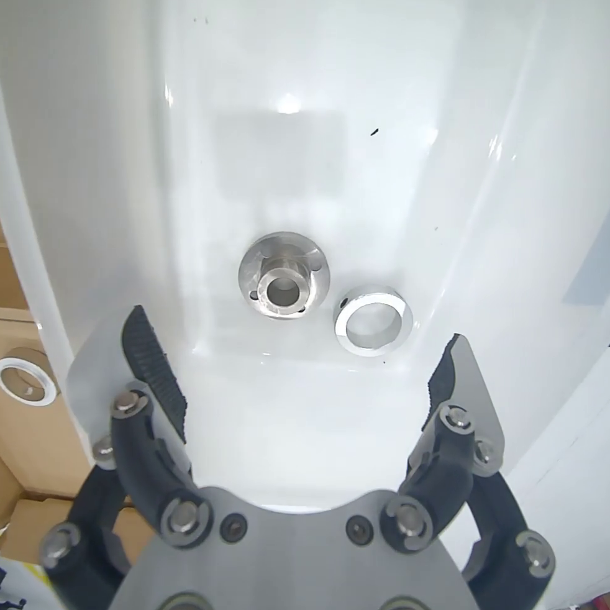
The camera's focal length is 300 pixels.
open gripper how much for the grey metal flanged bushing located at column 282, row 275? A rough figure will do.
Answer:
around 0.05 m
